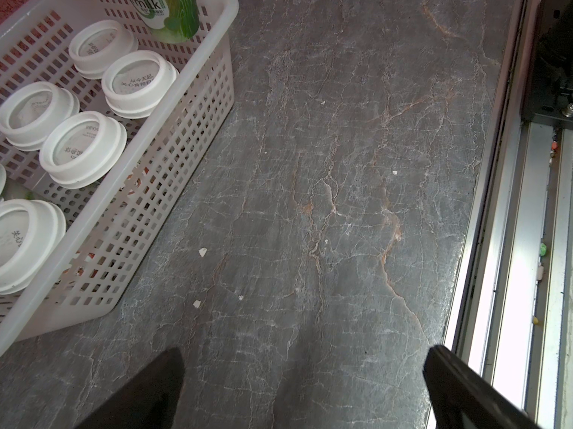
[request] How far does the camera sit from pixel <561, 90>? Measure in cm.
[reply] Roughly 24 cm.
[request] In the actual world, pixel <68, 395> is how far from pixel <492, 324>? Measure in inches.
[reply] Roughly 15 in.
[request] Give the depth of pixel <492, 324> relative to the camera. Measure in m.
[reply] Roughly 0.19 m.
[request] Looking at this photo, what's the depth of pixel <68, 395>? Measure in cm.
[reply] Roughly 24 cm.
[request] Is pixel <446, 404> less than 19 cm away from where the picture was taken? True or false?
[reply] True.
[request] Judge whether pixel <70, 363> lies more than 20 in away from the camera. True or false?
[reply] False.
